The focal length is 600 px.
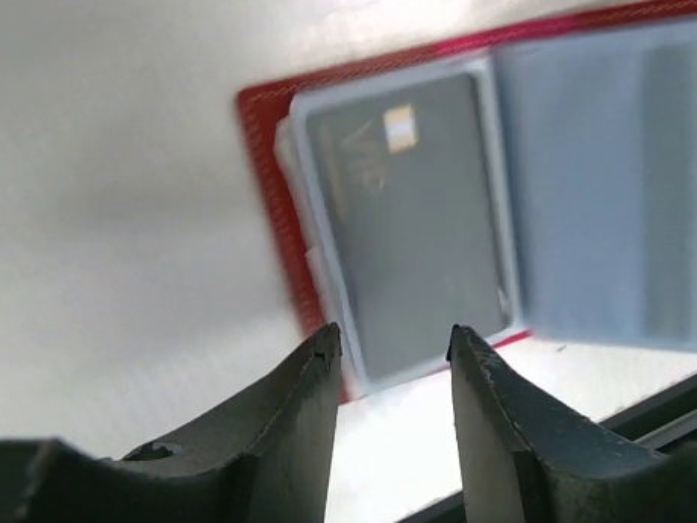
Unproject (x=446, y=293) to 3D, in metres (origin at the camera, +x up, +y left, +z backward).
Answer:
(-0.010, -0.032, -0.192)

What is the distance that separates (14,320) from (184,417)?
0.055 metres

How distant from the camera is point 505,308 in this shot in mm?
198

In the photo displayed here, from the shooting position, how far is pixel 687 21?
5.61 inches

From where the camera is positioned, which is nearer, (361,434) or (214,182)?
(214,182)

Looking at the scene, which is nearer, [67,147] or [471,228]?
[67,147]

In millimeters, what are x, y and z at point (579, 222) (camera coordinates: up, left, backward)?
(12, -70, -174)

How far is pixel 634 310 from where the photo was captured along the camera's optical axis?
17.5 cm

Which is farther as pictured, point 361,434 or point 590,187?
point 361,434

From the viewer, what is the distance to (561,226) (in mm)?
177

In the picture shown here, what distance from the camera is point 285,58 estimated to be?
6.29 inches

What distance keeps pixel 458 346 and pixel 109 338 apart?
10.0 cm

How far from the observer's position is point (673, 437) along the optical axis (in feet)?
0.778

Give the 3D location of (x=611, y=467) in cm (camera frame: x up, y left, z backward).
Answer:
(-2.2, -2.8, -6.0)

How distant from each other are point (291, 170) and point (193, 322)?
0.053 metres

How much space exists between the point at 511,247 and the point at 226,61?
0.103 m

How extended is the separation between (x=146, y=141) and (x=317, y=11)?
0.056m

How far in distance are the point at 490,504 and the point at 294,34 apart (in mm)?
125

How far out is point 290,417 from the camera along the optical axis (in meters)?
0.089

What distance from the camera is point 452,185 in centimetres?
18.0

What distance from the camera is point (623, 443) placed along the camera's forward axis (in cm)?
7.4
